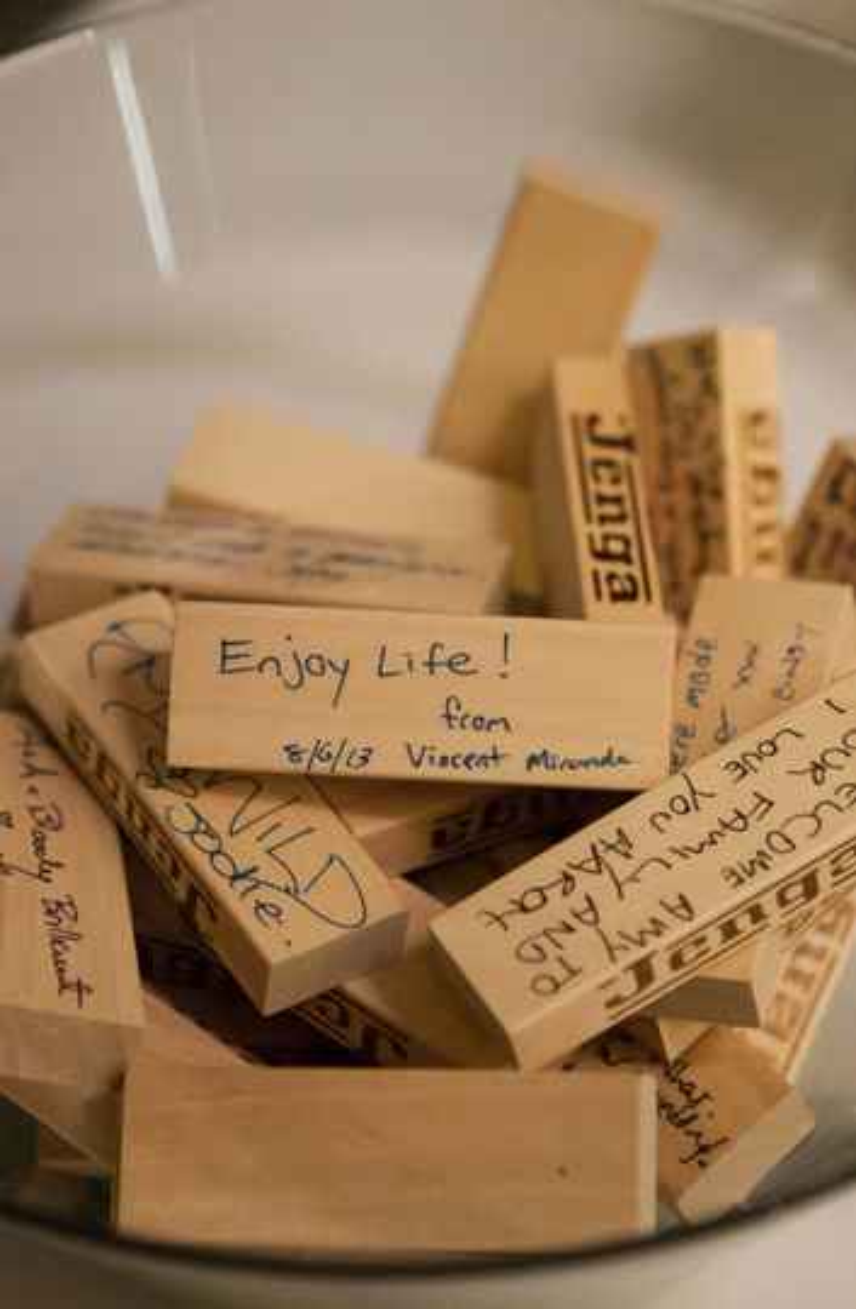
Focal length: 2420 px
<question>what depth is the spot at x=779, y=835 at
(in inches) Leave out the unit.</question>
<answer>13.7</answer>
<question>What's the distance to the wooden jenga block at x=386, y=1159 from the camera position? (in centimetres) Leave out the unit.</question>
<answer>32.6</answer>
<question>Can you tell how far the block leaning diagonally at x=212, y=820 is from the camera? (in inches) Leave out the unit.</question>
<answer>14.2</answer>
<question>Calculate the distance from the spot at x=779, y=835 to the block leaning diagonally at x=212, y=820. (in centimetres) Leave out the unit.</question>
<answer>8.3</answer>
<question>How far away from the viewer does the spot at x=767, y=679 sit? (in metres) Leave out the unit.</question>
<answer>0.382</answer>
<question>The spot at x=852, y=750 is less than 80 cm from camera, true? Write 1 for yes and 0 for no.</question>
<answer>1</answer>
